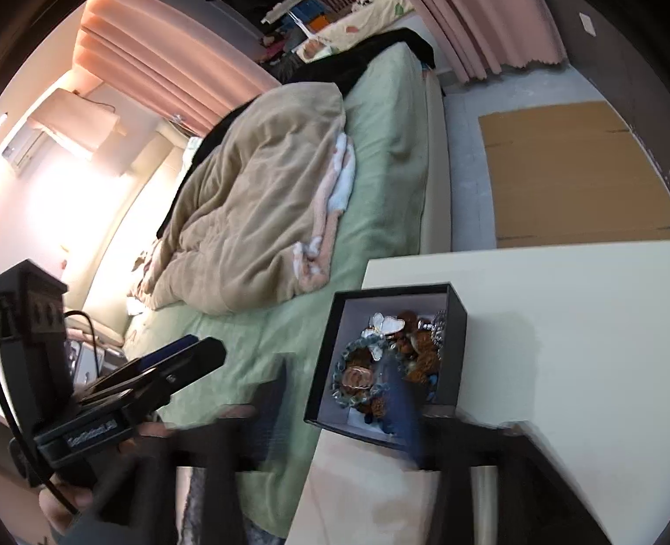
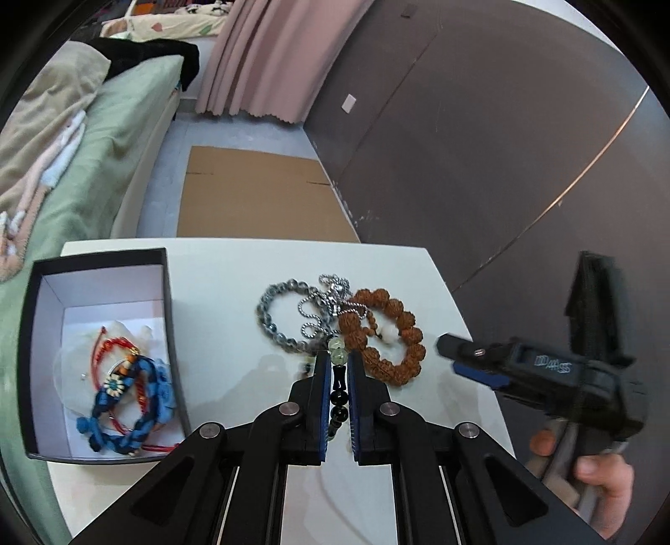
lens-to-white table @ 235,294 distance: 0.196 m
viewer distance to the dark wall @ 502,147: 0.491 m
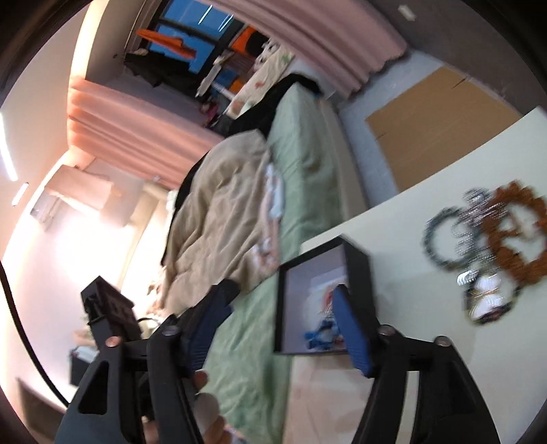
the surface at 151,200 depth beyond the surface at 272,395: 1.888 m
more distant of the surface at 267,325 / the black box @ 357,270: the surface at 267,325
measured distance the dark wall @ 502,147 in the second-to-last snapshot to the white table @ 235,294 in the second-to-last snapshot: 0.704 m
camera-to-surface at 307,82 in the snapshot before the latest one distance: 1.091 m
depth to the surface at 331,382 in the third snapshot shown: 0.189 m
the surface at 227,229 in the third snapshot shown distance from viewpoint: 0.499 m
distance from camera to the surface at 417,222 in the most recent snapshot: 0.190 m
